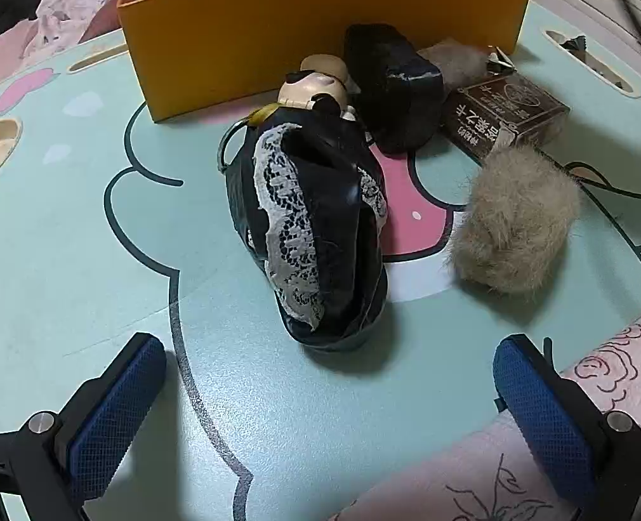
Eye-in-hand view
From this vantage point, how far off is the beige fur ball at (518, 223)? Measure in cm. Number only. 11
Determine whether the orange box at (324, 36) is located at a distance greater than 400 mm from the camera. no
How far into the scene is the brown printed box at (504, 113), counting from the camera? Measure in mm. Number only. 152
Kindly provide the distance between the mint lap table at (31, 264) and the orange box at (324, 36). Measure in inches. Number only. 7
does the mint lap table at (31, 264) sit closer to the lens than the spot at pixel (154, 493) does no
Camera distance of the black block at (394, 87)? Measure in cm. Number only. 14
